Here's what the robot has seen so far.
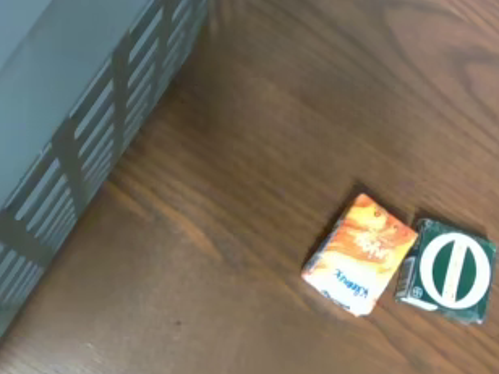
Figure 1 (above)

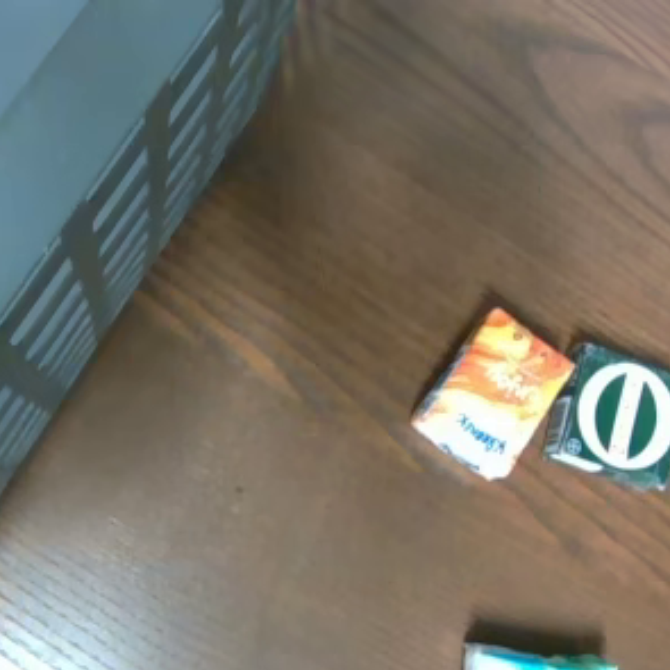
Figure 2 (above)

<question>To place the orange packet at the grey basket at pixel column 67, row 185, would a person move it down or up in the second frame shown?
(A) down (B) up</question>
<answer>(B)</answer>
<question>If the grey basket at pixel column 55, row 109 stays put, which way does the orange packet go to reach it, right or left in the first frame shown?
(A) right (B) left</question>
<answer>(B)</answer>
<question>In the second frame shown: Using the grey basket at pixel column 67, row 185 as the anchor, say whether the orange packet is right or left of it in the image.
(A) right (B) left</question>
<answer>(A)</answer>
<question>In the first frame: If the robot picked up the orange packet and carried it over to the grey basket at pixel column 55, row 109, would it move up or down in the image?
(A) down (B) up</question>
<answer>(B)</answer>
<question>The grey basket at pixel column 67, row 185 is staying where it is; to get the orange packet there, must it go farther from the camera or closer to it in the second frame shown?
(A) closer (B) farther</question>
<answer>(A)</answer>
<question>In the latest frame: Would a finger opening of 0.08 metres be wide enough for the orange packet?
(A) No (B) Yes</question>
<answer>(B)</answer>
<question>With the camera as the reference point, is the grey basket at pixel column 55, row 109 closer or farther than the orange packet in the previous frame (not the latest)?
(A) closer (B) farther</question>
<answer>(A)</answer>
